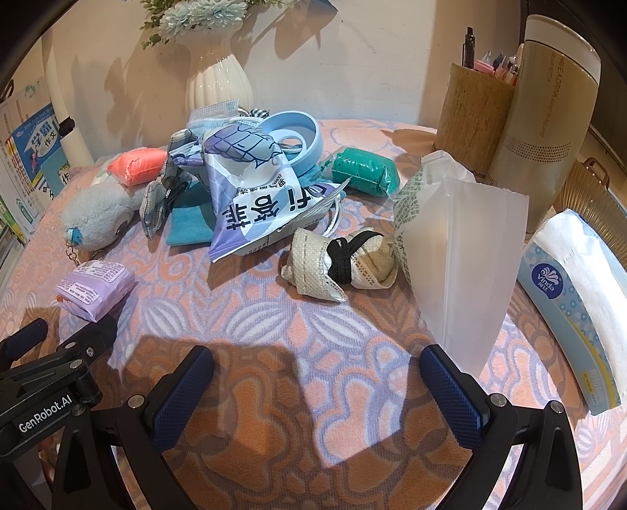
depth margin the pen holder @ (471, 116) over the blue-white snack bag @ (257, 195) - 0.045 m
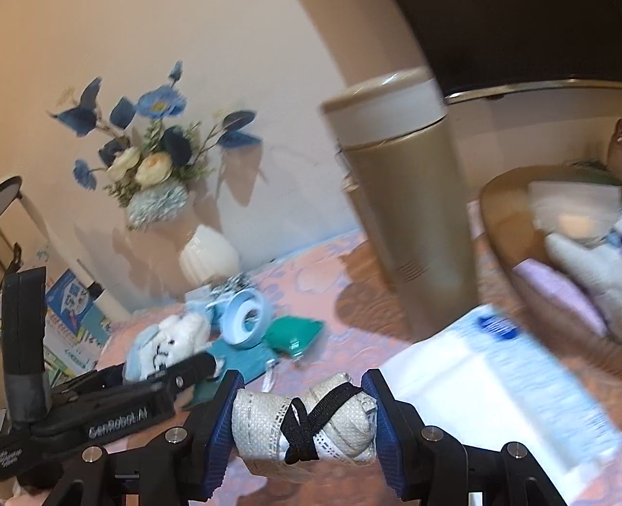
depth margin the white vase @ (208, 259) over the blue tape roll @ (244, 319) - 0.073 m
